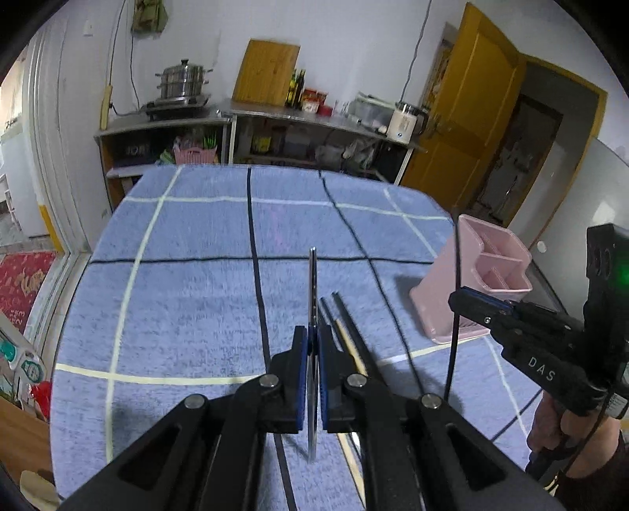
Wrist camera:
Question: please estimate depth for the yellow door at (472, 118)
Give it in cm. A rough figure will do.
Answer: That's 116 cm.

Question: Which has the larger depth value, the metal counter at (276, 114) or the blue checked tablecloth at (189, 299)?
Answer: The metal counter.

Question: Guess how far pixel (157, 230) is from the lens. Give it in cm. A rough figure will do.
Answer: The depth is 30 cm.

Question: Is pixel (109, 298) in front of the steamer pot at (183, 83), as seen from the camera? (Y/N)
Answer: Y

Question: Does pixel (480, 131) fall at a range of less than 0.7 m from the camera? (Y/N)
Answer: N

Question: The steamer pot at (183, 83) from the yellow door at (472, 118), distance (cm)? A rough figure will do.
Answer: Somewhere around 179 cm.

